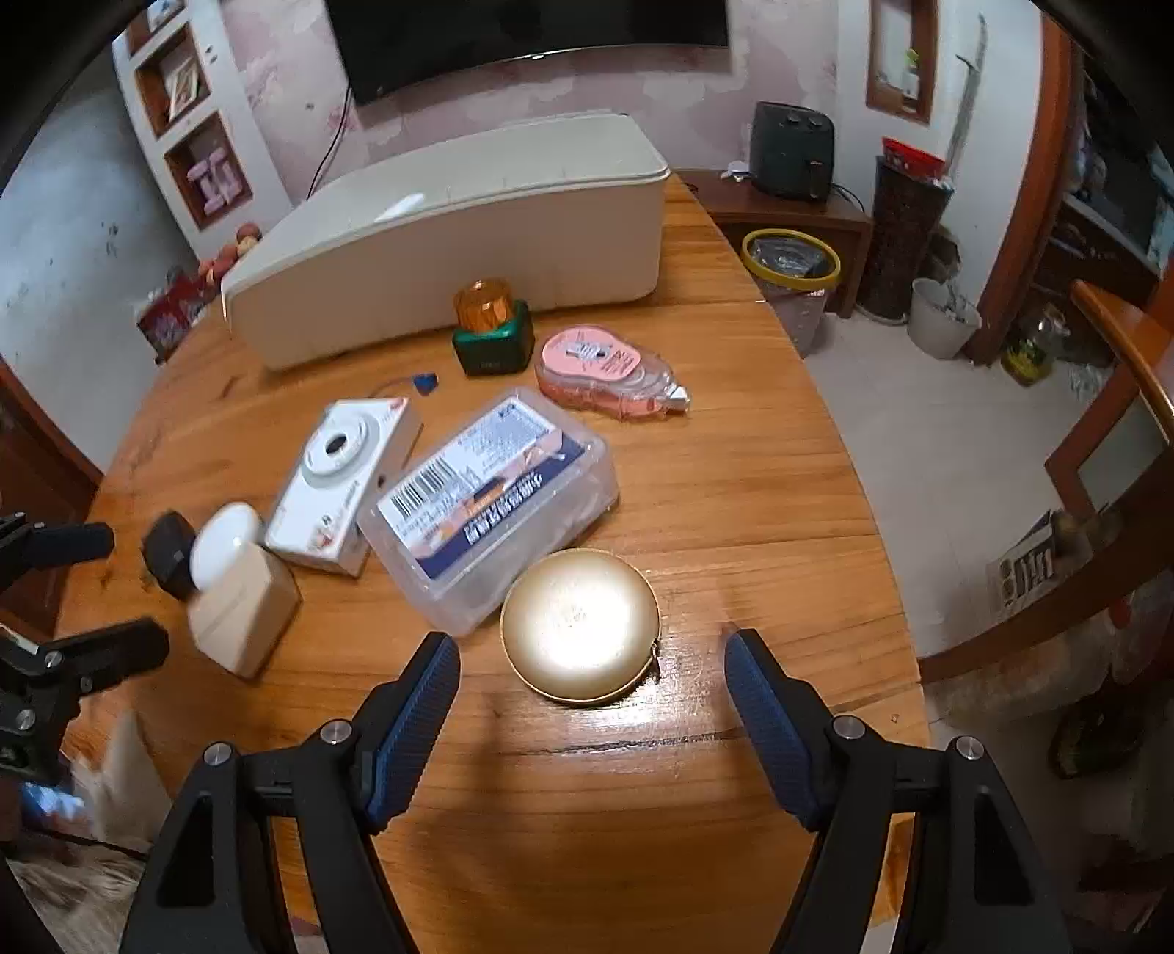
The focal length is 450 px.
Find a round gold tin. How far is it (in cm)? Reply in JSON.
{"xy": [580, 624], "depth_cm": 12.8}
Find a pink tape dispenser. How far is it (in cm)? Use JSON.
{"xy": [610, 371], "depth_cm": 18.8}
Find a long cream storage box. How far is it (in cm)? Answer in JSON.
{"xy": [456, 235], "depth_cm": 18.7}
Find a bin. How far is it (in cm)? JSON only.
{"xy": [793, 279], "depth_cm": 81.5}
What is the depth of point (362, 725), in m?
0.072
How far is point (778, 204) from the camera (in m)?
0.894
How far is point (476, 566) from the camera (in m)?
0.131
